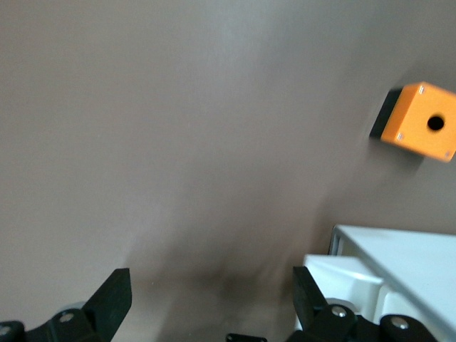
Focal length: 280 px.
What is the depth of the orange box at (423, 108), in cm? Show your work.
True size ≈ 8.0 cm
Endpoints: (410, 150), (432, 84)
Size in pixels = √((432 − 410)² + (150 − 84)²) = 70 px
Depth = focal length × true size ÷ size in pixels = 280 × 8.0 ÷ 70 = 32.0 cm
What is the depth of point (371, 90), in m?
0.379
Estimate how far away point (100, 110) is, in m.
0.383
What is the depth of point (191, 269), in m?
0.432
